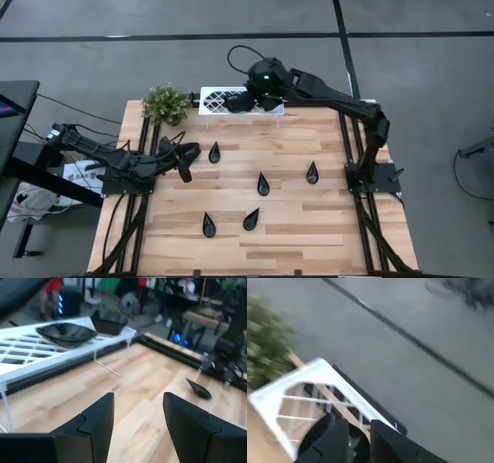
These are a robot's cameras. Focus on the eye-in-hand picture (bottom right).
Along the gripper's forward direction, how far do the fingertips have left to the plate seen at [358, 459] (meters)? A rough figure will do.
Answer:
0.12
